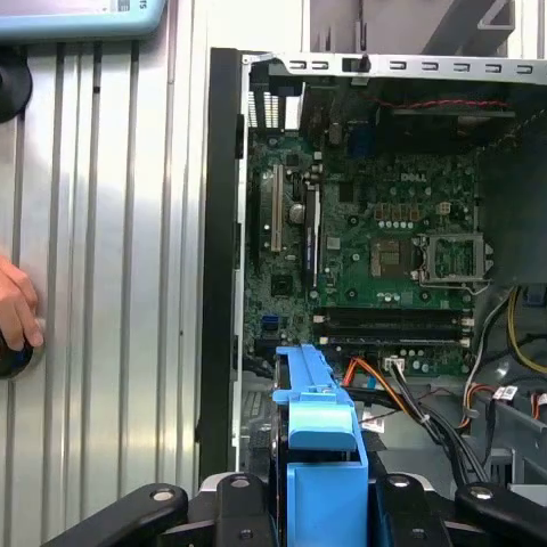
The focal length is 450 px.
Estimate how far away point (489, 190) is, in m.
0.449
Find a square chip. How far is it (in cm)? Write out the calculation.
Location: (392, 255)
Edges: (370, 259), (415, 259)
Size in the image = 415 - 370 = 45 px
Actual size ≈ 4.5 cm
Distance from the camera = focal length × actual size / size in the image = 450 × 4.5 / 45 = 45.0 cm
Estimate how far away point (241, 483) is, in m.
0.111
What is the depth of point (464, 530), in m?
0.102
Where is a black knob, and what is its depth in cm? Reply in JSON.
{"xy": [13, 361], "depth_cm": 43.7}
